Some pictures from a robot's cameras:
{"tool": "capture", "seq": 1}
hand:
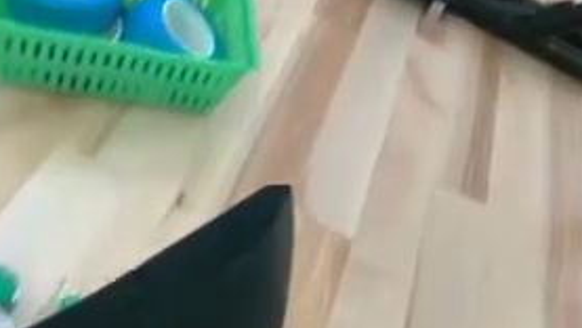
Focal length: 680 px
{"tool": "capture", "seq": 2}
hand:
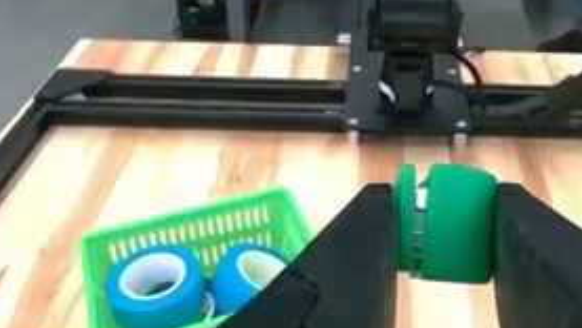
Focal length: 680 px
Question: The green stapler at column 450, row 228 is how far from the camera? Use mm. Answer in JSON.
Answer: {"estimate_mm": 100}

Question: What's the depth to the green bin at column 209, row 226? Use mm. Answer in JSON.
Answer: {"estimate_mm": 529}

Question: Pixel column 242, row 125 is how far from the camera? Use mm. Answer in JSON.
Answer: {"estimate_mm": 706}

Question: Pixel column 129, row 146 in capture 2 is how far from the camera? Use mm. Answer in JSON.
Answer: {"estimate_mm": 693}

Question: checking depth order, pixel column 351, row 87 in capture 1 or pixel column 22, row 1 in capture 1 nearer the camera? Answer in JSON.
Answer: {"estimate": "pixel column 22, row 1 in capture 1"}

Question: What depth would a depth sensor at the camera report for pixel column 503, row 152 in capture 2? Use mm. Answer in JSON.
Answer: {"estimate_mm": 654}

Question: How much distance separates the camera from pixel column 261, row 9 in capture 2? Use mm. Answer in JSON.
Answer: {"estimate_mm": 2603}

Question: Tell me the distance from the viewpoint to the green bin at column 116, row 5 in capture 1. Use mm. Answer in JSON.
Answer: {"estimate_mm": 414}

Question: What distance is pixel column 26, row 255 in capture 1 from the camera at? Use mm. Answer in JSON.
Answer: {"estimate_mm": 352}

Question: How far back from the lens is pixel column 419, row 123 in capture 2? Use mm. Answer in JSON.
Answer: {"estimate_mm": 666}

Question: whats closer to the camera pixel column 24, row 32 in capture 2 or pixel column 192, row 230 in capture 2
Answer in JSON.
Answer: {"estimate": "pixel column 192, row 230 in capture 2"}

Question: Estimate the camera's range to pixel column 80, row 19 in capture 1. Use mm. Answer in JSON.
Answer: {"estimate_mm": 398}

